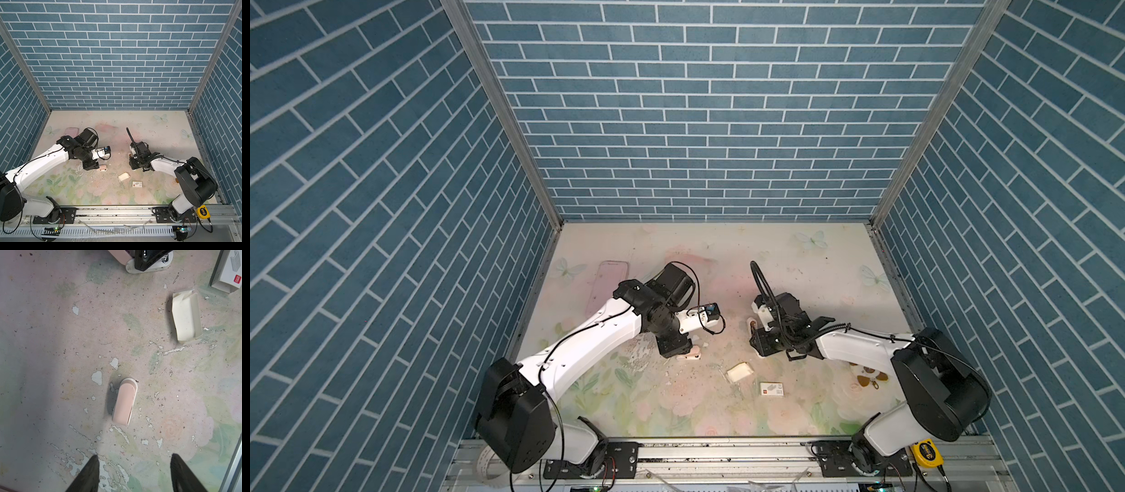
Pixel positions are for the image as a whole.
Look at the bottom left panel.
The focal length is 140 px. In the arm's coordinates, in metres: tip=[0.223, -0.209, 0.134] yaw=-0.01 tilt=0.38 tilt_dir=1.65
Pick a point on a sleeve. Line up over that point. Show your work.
Sleeve: at (232, 268)
Where the gripper would land: (135, 408)
Error right in the image ~ 0.129 m
Error up in the image ~ 0.180 m
Image right, in the arm's axes = (cos(yaw), sin(yaw)) = (cos(-0.01), sin(-0.01)) = (1.000, -0.010)
Image up, in the arm's axes = (-sin(yaw), cos(yaw)) = (0.010, 1.000)
Move = error right * image right + error up * image up = 0.129 * (1.000, -0.010) + 0.180 * (0.010, 1.000) = (0.131, 0.179) m
New position = tip + move = (0.223, -0.209) + (0.131, 0.179) = (0.354, -0.030) m
Length of the move = sqrt(0.131**2 + 0.179**2) = 0.222 m
Lined up before moving (within 0.02 m)? 0.222 >= 0.02, so no
